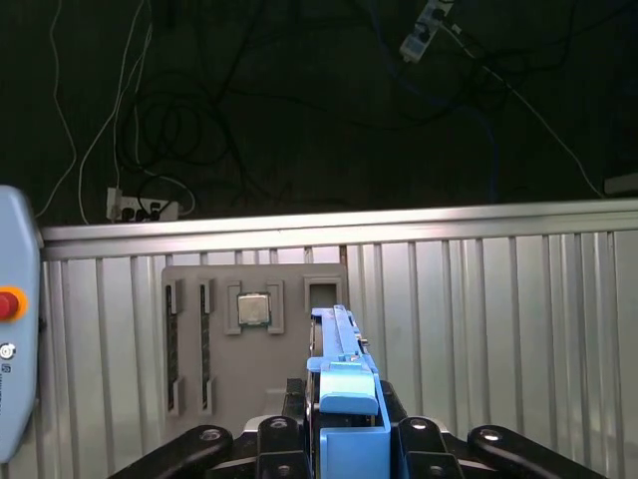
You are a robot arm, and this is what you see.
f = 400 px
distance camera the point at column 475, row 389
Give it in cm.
46.2 centimeters
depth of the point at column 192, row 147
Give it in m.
1.285 meters
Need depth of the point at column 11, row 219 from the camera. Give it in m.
0.408 meters
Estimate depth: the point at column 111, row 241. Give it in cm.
44.8 centimeters
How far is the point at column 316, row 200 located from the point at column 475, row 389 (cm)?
91.6 centimeters
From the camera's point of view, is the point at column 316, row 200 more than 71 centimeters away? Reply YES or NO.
YES
